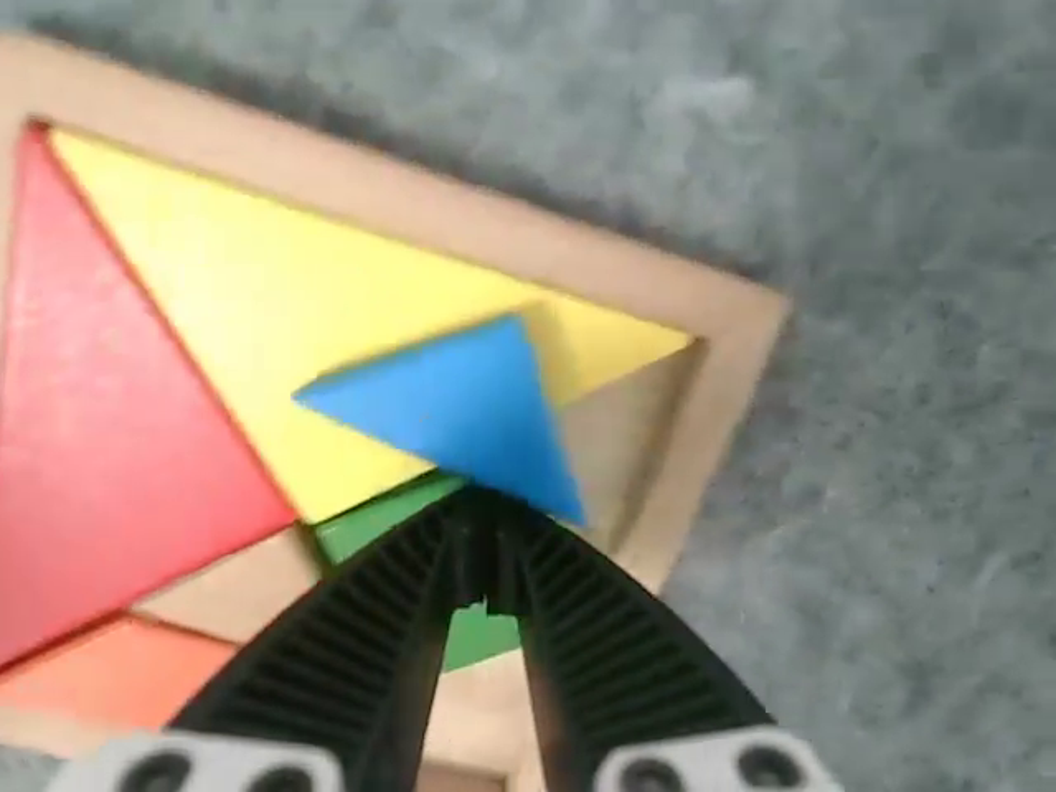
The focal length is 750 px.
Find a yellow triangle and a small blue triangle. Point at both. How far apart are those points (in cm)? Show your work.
Yellow triangle: pixel (279, 279), depth ≈ 11.2 cm
Small blue triangle: pixel (449, 403), depth ≈ 11.4 cm
Gap across the image ≈ 3.1 cm
Depth gap = 11.4 − 11.2 = 0.2 cm
Straight-line distance = √(gap across the image² + depth gap²) = √(3.1² + 0.2²) = 3.1 cm
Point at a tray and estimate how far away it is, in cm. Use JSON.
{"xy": [636, 438], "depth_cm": 12.3}
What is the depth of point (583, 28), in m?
0.110
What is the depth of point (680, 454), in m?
0.123
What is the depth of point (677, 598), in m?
0.144
